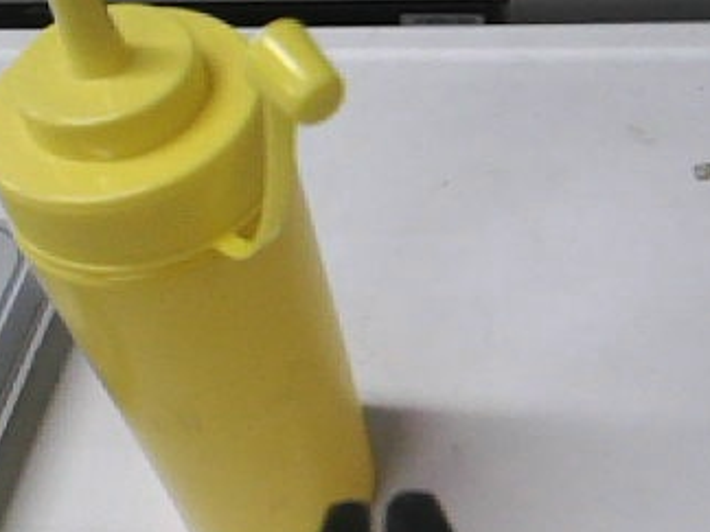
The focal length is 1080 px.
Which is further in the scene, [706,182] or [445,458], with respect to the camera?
[706,182]

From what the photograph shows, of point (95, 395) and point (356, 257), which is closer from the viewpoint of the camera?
point (95, 395)

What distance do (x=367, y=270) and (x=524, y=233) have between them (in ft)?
0.198

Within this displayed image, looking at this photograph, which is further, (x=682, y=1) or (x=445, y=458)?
(x=682, y=1)

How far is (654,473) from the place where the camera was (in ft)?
1.071

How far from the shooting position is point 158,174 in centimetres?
20.2

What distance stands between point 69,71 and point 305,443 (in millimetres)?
115

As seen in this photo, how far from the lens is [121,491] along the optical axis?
34.9 cm

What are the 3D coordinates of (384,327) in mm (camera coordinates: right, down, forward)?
(10, 22, 380)

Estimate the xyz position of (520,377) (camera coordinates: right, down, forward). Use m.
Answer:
(0.055, 0.037, 0.357)

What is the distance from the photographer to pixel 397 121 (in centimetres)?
45.0

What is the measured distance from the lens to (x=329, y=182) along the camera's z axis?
0.433 meters

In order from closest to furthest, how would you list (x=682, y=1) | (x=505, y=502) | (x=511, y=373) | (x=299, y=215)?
(x=299, y=215) < (x=505, y=502) < (x=511, y=373) < (x=682, y=1)

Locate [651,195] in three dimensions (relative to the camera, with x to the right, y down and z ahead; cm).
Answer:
(11.1, -2.6, 40.2)

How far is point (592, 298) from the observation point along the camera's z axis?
1.229 feet

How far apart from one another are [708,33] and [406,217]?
0.519 feet

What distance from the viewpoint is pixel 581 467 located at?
1.088ft

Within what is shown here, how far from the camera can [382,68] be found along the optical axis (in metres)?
0.474

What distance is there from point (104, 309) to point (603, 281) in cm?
20.9

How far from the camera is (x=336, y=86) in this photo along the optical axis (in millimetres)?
137

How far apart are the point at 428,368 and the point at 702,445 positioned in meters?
0.091

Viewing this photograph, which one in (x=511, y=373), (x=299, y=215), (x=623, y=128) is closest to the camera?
(x=299, y=215)

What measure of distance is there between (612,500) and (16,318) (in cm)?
20.2
